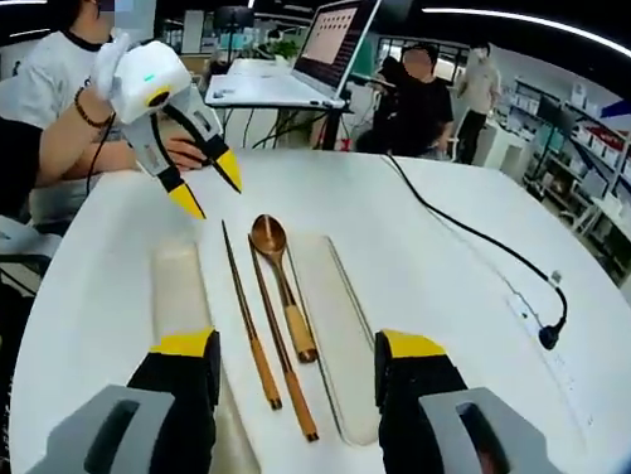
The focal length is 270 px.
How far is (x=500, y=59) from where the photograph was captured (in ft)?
10.90

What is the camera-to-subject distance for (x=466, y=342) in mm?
235

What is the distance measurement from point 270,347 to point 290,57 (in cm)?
314.0

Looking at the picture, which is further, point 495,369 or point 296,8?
point 296,8

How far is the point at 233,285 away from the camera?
0.809ft

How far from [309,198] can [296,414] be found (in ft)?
0.97

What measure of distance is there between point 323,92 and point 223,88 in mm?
205

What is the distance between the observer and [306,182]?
431 mm

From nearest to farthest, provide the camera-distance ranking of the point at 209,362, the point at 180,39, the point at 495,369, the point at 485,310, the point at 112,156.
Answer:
the point at 209,362 < the point at 495,369 < the point at 485,310 < the point at 112,156 < the point at 180,39

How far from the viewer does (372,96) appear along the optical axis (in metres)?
1.78

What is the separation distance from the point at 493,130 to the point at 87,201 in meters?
3.36

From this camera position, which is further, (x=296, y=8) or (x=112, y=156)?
(x=296, y=8)

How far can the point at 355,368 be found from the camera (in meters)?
0.20

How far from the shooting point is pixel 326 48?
1.608 ft

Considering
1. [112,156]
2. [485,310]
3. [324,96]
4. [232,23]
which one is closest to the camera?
[485,310]

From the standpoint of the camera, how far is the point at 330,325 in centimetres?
23.2

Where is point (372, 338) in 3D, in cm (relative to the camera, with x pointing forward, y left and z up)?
(22.6, -5.2, -9.3)

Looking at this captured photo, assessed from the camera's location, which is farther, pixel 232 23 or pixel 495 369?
pixel 232 23

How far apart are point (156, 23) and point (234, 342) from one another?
18.833 feet

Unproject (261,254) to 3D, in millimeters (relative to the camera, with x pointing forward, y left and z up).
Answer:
(285, 59, -19)

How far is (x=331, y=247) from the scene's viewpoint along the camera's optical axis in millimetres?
316

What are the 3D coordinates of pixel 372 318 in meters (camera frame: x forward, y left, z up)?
(0.247, -0.056, -0.080)

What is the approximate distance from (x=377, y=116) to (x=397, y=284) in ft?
6.55
